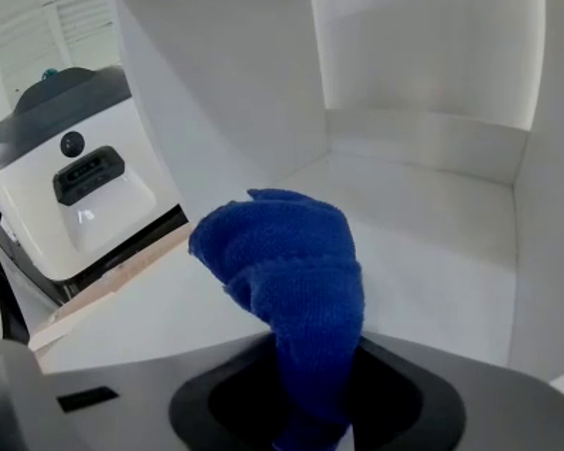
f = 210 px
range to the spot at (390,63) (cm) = 20.9
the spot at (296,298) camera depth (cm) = 7.8
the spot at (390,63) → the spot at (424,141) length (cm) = 11.1
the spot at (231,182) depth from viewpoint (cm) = 23.1
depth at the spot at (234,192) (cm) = 23.7
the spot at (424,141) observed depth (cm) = 20.7
